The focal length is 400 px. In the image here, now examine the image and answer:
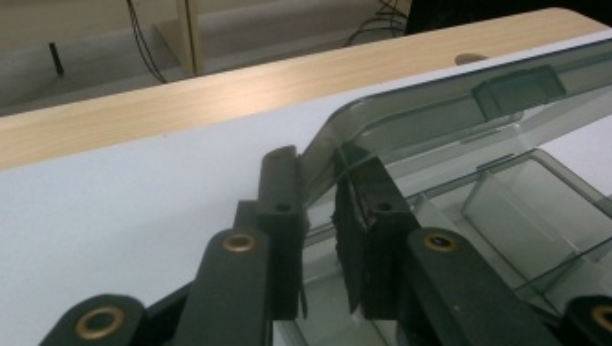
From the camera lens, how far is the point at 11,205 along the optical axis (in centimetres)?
24.3

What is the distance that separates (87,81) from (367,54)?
52.92 inches

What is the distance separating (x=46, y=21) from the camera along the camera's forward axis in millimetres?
1124

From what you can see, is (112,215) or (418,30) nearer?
(112,215)

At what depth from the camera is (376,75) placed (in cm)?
42.6

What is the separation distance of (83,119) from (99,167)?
0.322 ft

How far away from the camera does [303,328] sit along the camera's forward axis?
20.8 centimetres

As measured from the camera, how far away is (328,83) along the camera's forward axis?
410 mm

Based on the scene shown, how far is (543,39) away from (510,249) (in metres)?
0.389

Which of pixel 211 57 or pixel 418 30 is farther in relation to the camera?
pixel 211 57

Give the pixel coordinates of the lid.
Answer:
[486,108]

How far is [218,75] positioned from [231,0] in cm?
114.0

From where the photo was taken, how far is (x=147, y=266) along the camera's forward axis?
0.225 m

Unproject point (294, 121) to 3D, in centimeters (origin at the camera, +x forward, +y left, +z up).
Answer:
(32.6, 1.0, 4.2)

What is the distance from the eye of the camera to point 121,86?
1428 millimetres

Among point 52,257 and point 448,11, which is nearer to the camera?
point 52,257

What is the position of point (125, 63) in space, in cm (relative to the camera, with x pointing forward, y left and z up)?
(153.1, 72.6, 44.2)

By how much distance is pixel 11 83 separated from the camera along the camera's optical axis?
1.391m
